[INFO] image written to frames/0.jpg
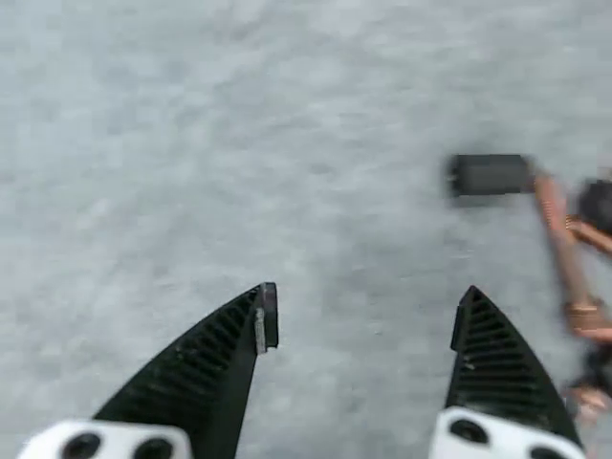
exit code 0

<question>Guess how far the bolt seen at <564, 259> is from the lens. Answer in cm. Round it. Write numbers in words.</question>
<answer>Twenty-one centimetres</answer>
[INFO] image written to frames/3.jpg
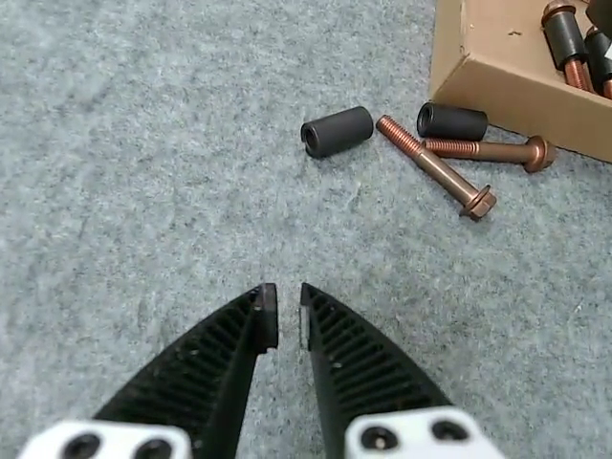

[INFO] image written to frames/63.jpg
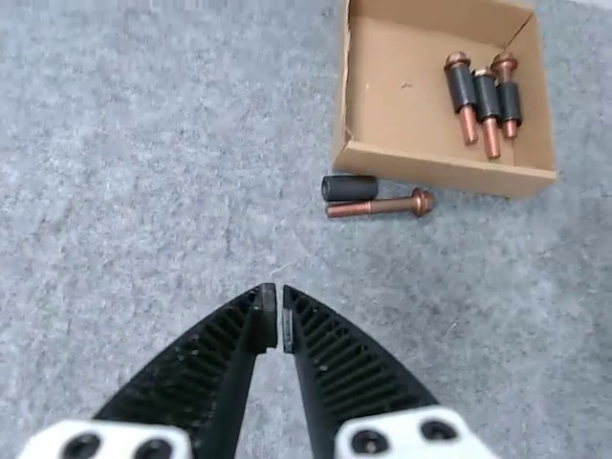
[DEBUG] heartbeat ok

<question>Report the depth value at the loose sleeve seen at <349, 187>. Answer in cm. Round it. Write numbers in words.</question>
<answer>Thirty centimetres</answer>
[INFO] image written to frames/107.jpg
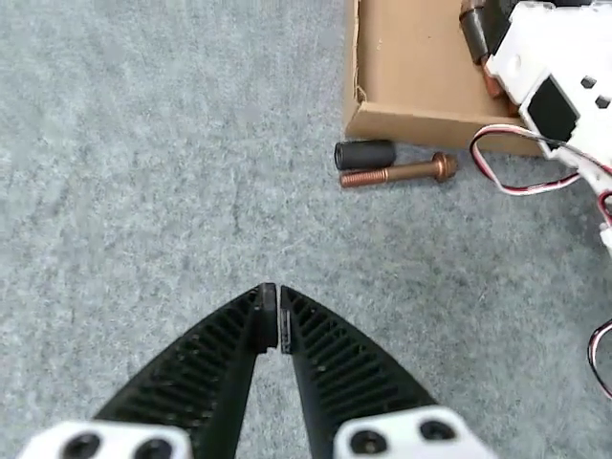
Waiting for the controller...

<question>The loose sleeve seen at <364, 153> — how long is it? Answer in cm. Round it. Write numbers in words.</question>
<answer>Four centimetres</answer>
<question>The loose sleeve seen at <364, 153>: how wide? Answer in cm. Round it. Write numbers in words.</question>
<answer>Two centimetres</answer>
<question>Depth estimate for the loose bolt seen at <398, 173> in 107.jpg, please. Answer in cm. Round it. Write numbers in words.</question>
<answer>Twenty-eight centimetres</answer>
